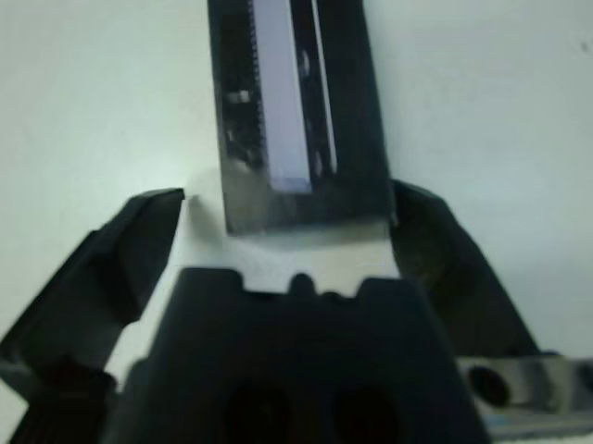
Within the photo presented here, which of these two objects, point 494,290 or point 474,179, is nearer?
point 494,290

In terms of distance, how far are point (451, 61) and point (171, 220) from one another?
0.128 meters

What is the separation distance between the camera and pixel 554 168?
10.7 centimetres

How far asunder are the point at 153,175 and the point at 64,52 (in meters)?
0.071

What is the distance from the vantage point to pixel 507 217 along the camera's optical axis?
0.107 m

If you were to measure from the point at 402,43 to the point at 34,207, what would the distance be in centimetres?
17.0

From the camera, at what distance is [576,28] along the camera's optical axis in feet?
0.360

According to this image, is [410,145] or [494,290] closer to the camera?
[494,290]

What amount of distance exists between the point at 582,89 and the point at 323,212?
126mm

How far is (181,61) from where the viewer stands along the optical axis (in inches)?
4.57

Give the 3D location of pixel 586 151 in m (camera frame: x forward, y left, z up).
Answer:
(0.107, -0.125, 0.030)

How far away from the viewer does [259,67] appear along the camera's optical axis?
0.094 metres

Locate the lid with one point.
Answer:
[286,103]

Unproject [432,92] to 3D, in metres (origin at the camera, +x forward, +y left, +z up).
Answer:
(0.111, -0.062, 0.053)

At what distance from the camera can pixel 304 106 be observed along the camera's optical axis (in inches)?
3.64

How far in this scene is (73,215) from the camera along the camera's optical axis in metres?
0.115

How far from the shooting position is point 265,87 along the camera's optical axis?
0.308ft

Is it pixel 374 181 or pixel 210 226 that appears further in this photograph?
pixel 210 226
